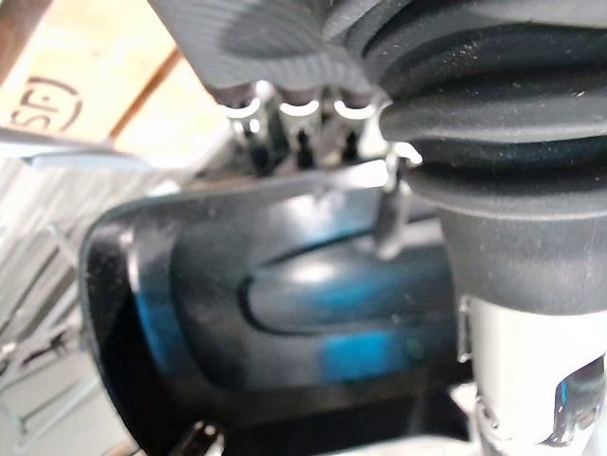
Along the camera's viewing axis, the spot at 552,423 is 8.4 centimetres out.
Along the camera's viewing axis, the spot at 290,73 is 9.0 centimetres out.
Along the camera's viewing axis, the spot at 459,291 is 7.8 centimetres out.
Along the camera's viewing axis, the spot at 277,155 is 15.8 centimetres out.
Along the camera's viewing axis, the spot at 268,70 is 9.0 centimetres out.
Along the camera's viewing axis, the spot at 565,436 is 8.8 centimetres out.
